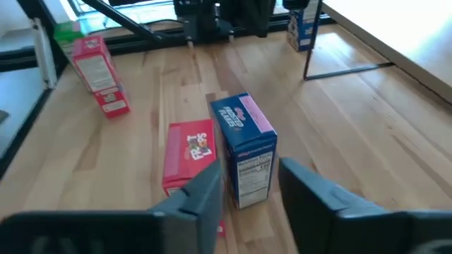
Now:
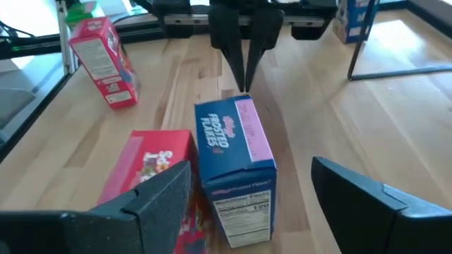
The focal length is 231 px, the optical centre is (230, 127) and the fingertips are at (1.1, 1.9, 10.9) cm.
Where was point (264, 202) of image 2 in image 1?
[267, 162]
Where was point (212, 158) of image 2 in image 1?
[234, 133]
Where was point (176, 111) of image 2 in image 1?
[169, 114]
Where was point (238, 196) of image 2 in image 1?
[252, 157]
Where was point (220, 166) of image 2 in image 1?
[242, 137]
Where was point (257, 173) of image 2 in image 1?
[265, 140]
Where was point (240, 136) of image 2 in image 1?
[249, 119]
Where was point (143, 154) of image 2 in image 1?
[186, 136]
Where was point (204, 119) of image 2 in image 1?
[221, 111]
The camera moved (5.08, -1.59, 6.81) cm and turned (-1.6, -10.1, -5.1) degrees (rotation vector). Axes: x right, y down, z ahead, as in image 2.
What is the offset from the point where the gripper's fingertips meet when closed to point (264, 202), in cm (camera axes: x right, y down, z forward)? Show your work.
Match in image 1: (267, 162)
Lens distortion: small
With the camera's turn undone = (267, 162) rotated by (1.6, 10.1, 5.1) degrees = (307, 162)
Shift in x = 307 − 264 = 43 px
Pixels from centre = 307 − 230 = 77 px
Depth = (focal length × move right − pixels from centre × move ahead) / shift = (231 × 5.08 − 77 × 6.81) / 43 = (1173.48 − 524.37) / 43 = 649.11 / 43 = 15.1 cm
Right of the camera = (x − centre x) × depth / focal length = (264 − 230) × 15.1 / 231 = 2.2 cm
Down from the camera = (y − centre y) × depth / focal length = (202 − 127) × 15.1 / 231 = 4.9 cm
From the fingertips = (right, down, depth) − fingertips = (2.2, 4.9, 15.1) − (1.1, 1.9, 10.9) = (1.1, 3.0, 4.2) cm
If I closed now, would that point be between the fingertips? no
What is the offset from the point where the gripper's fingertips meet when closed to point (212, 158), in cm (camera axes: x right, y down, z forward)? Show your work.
Match in image 1: (234, 133)
Lens distortion: small
With the camera's turn undone = (234, 133) rotated by (1.6, 10.1, 5.1) degrees = (275, 129)
Shift in x = 275 − 212 = 63 px
Pixels from centre = 275 − 230 = 45 px
Depth = (focal length × move right − pixels from centre × move ahead) / shift = (231 × 5.08 − 45 × 6.81) / 63 = (1173.48 − 306.45) / 63 = 867.03 / 63 = 13.8 cm
Right of the camera = (x − centre x) × depth / focal length = (212 − 230) × 13.8 / 231 = -1.1 cm
Down from the camera = (y − centre y) × depth / focal length = (158 − 127) × 13.8 / 231 = 1.9 cm
From the fingertips = (right, down, depth) − fingertips = (-1.1, 1.9, 13.8) − (1.1, 1.9, 10.9) = (-2.2, 0.0, 2.9) cm
If I closed now, would that point be between the fingertips? no
